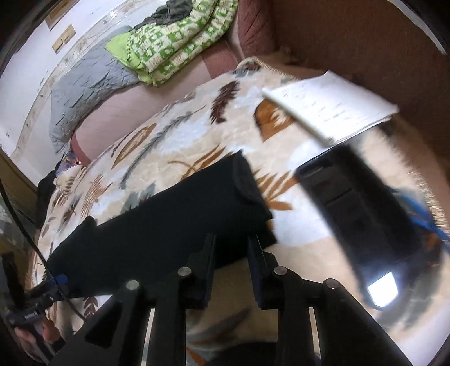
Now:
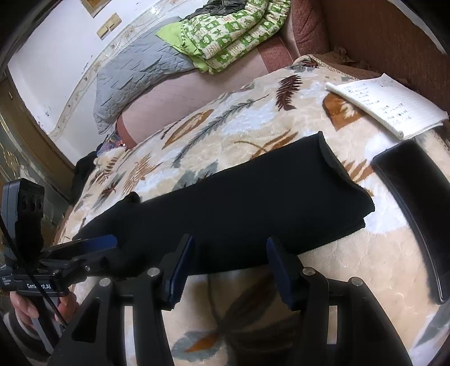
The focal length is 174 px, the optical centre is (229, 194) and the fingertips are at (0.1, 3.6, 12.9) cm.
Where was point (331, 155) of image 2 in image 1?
[242, 176]
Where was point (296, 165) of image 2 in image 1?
[212, 188]
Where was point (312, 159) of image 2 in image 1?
[226, 181]
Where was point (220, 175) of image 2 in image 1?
[156, 198]
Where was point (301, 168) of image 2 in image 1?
[216, 192]
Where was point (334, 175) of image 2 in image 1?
[241, 196]
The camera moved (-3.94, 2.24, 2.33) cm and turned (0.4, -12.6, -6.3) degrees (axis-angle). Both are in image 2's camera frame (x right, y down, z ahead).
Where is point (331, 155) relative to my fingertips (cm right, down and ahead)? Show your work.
In image 1: (242, 176)
Lens distortion: too large to triangulate
Estimated depth ≈ 13.0 cm
Right of the camera ≈ 8.9 cm
Down from the camera ≈ -3.4 cm
From the fingertips = (right, down, depth) − fingertips = (8.9, -3.4, 13.0) − (0.1, 3.6, 12.9) = (8.8, -7.0, 0.1) cm
Is that point where the fingertips would close? no
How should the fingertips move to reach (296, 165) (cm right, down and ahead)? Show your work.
In image 1: (212, 188)
Lens distortion: too large to triangulate
Estimated depth ≈ 15.4 cm
Right of the camera ≈ 6.3 cm
Down from the camera ≈ -2.7 cm
From the fingertips = (right, down, depth) − fingertips = (6.3, -2.7, 15.4) − (0.1, 3.6, 12.9) = (6.2, -6.3, 2.5) cm
Is that point where the fingertips would close? no
